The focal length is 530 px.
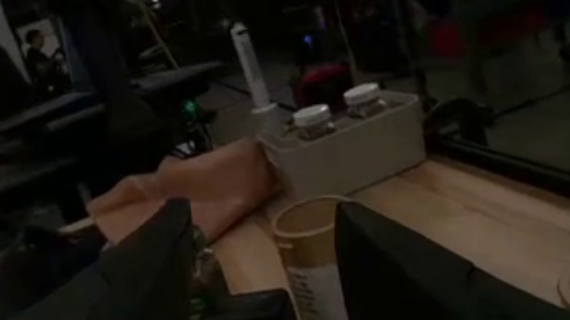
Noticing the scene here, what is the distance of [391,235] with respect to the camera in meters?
0.09

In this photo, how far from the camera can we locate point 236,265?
0.58m

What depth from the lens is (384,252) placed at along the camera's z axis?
0.08 metres

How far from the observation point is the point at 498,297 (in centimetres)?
6.9

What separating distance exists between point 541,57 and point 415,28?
37.31 inches

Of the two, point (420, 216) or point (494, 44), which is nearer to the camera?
point (420, 216)

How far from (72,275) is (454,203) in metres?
0.44

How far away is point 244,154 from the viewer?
28.13 inches

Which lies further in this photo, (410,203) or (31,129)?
(31,129)

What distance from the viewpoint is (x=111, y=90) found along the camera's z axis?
0.71 metres

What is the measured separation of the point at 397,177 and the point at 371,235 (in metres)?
0.61

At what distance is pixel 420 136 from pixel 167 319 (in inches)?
25.57

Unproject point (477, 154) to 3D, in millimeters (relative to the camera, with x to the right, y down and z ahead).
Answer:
(223, -8, 649)

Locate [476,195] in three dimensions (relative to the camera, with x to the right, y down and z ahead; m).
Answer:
(0.196, 0.035, 0.577)

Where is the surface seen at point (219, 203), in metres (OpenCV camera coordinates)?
(-0.086, 0.056, 0.684)

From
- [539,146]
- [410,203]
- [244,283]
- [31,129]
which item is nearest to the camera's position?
[244,283]

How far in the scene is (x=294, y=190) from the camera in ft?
2.17

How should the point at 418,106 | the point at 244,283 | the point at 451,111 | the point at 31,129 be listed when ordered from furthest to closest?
1. the point at 31,129
2. the point at 451,111
3. the point at 418,106
4. the point at 244,283

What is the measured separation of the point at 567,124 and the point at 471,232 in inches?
108.66

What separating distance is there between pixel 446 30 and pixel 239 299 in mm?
3218

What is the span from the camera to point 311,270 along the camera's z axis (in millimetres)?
354

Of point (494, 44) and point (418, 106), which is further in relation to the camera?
point (494, 44)

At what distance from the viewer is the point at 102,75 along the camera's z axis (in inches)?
27.64
